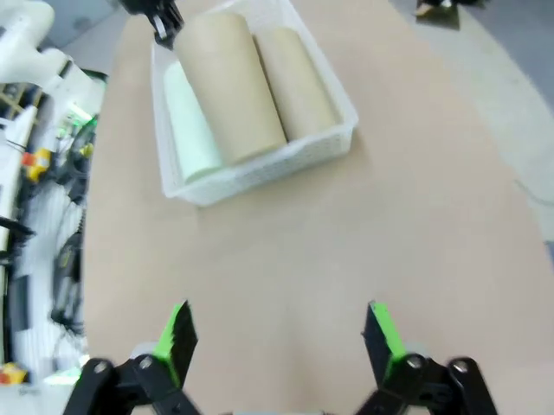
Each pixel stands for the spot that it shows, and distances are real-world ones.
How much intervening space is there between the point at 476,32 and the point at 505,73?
35.6 centimetres

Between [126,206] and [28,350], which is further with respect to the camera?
[28,350]

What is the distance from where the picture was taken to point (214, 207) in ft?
1.247

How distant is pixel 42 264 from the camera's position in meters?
0.651

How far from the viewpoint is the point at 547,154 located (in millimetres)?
1041

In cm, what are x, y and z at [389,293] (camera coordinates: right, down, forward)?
(10.8, 7.2, 28.9)

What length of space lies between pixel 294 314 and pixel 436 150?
0.242 metres

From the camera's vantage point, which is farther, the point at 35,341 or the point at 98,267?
the point at 35,341

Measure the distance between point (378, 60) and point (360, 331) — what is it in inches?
14.01

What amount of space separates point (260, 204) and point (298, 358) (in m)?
0.176

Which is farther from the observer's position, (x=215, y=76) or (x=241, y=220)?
(x=241, y=220)

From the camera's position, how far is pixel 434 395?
0.273 feet

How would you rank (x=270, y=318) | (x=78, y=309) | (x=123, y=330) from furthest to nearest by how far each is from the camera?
1. (x=78, y=309)
2. (x=123, y=330)
3. (x=270, y=318)

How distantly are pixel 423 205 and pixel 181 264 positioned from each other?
0.285m

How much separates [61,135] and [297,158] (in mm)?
769

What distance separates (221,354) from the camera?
31.4 cm

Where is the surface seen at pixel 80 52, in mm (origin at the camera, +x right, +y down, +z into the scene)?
(-2129, -1801, 2575)

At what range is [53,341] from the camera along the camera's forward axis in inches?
22.15

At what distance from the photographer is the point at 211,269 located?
352 millimetres

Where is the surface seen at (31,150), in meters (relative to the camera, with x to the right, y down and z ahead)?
(-0.903, -0.254, 0.879)

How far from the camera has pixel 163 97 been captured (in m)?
0.376

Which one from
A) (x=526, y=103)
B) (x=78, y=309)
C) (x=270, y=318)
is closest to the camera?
(x=270, y=318)

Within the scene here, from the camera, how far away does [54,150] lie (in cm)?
73.1
